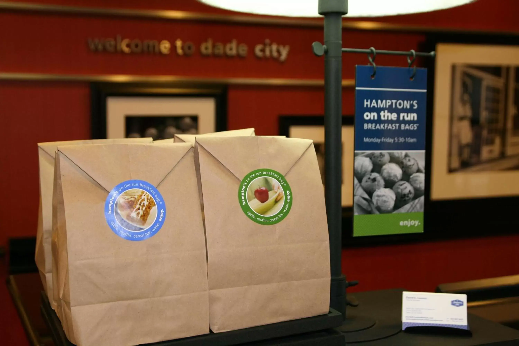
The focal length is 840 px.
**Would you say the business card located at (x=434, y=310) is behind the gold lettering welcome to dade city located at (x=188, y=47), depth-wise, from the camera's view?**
Nope

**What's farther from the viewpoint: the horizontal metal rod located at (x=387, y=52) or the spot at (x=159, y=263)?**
The horizontal metal rod located at (x=387, y=52)

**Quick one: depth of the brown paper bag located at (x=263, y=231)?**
103.9 centimeters

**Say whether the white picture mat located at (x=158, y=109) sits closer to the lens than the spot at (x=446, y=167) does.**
Yep

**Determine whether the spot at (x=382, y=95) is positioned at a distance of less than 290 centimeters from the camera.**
Yep

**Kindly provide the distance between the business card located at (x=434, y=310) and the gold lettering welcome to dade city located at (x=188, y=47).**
130.6 centimeters

